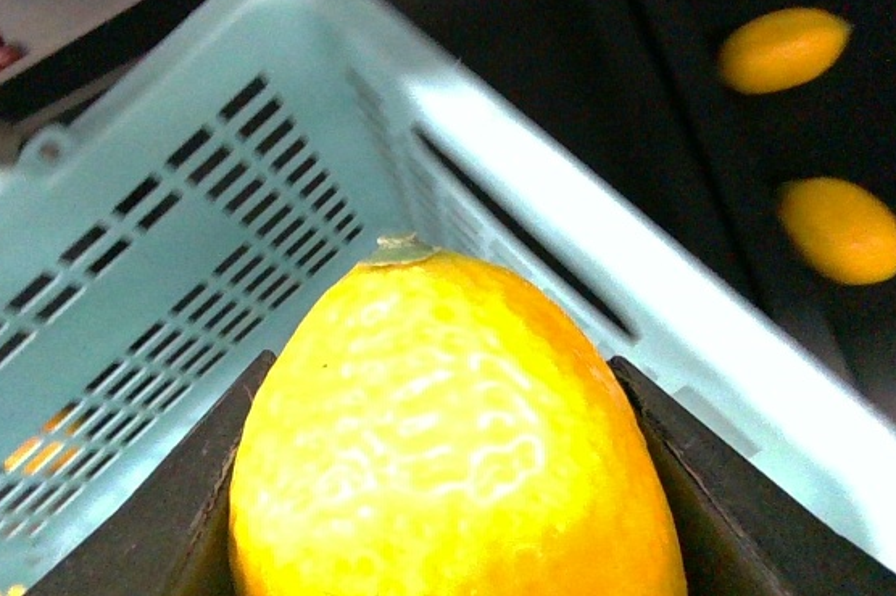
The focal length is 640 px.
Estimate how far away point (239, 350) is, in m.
0.393
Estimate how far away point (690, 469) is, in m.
0.072
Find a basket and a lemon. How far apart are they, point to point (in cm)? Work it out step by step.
Basket: at (519, 186), depth ≈ 19.1 cm
Lemon: at (447, 459), depth ≈ 6.3 cm
Difference across the image ≈ 4.9 cm
Depth difference = 19.1 - 6.3 = 12.8 cm
Distance = √(difference across the image² + depth difference²) = √(4.9² + 12.8²) = 13.7 cm
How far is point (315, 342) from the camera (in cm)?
7.4
